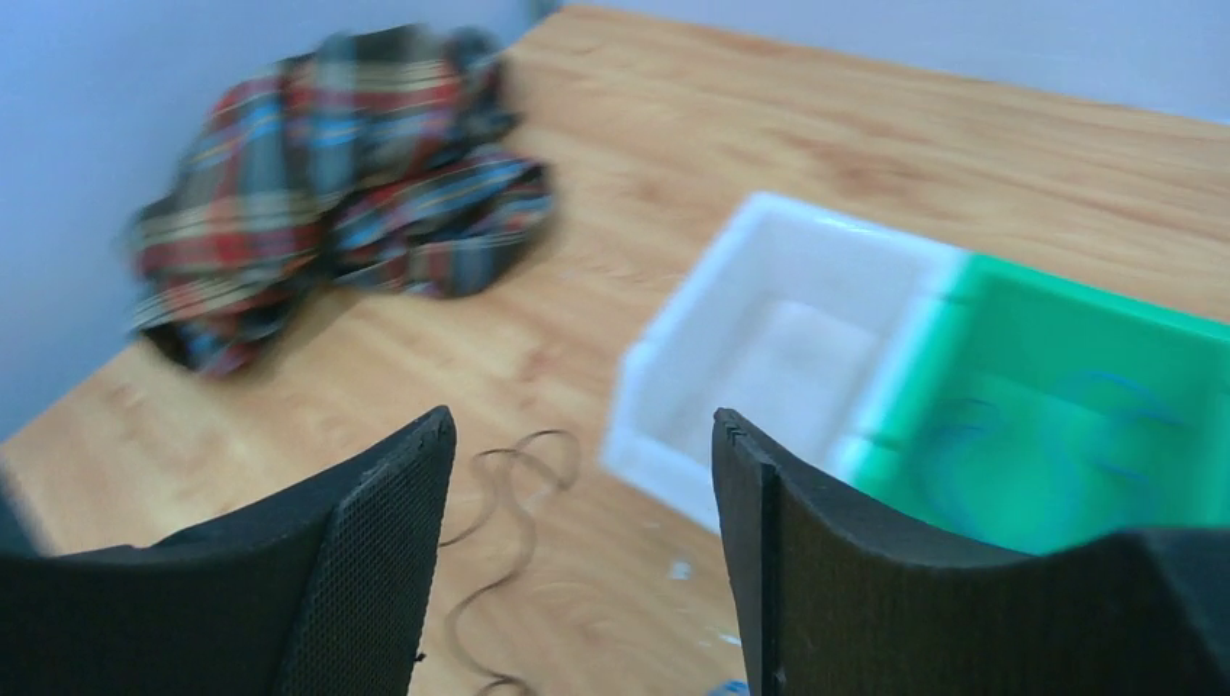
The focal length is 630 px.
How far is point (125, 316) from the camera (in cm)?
54.3
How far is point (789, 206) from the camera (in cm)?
36.0
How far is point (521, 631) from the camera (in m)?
0.322
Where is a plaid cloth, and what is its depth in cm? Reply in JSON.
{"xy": [351, 184], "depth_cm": 44.9}
